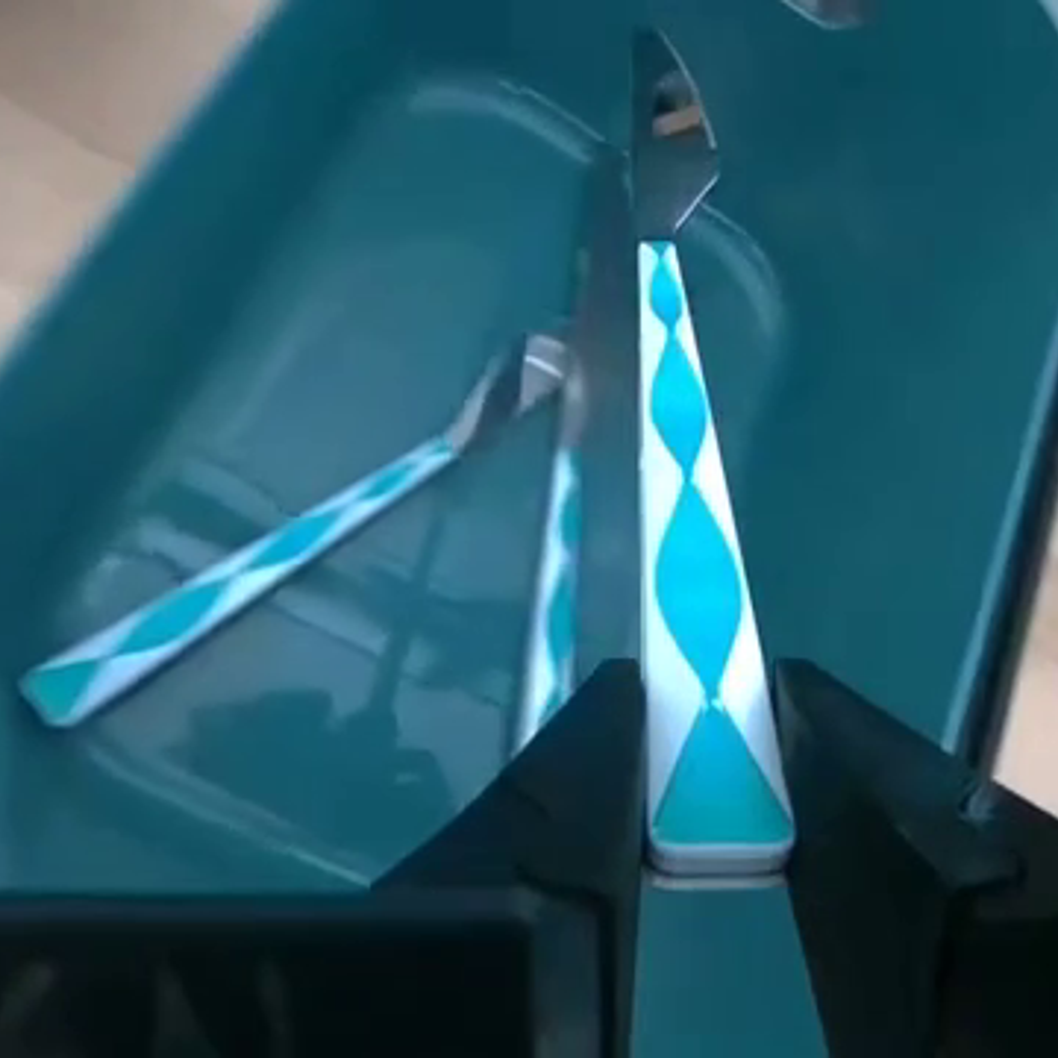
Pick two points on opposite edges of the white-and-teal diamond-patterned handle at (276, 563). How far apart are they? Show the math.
True size ≈ 12.1 cm
Opposite edges: (36, 708), (454, 457)
Size in the image = √((454 - 36)² + (708 - 457)²) = 488 px
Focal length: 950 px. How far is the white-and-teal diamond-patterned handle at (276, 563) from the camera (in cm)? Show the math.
Distance = focal length × true size / size in the image = 950 × 12.1 / 488 = 23.6 cm
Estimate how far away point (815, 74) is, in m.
0.273
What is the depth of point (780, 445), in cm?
29.9
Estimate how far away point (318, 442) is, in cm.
26.2
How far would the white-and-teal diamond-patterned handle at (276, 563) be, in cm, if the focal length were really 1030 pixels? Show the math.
Distance = focal length × true size / size in the image = 1030 × 12.1 / 488 = 25.5 cm
